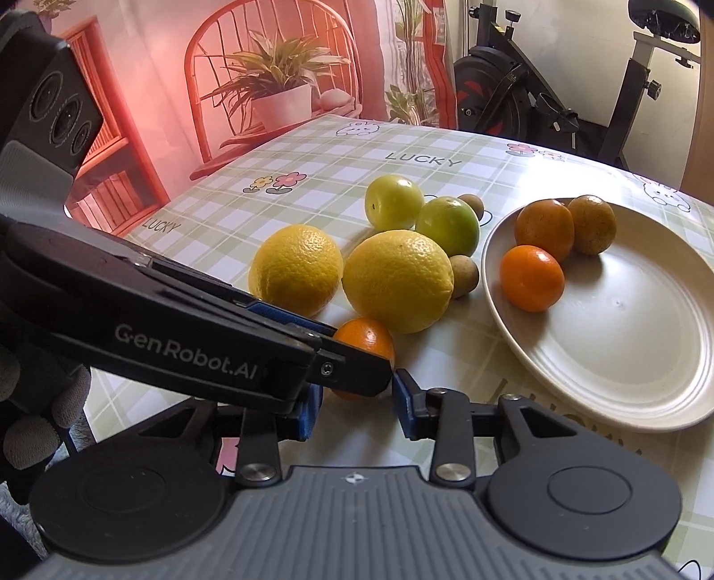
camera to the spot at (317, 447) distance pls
Roughly 14.9 centimeters.

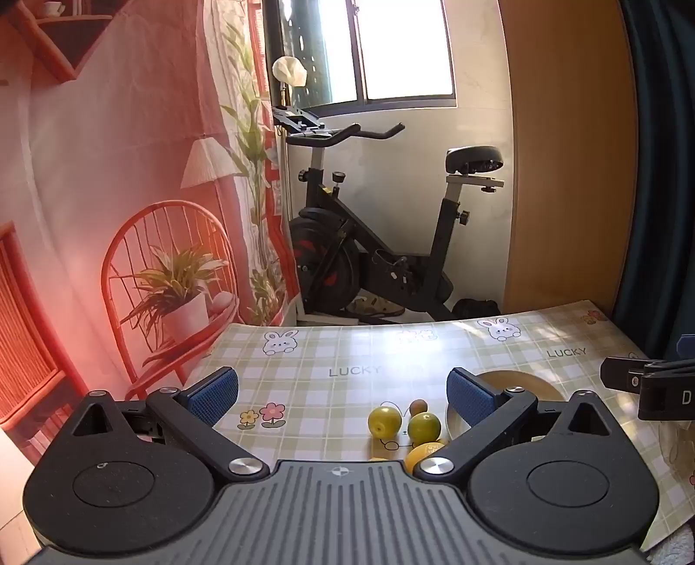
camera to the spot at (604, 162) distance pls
Roughly 48.1 centimeters.

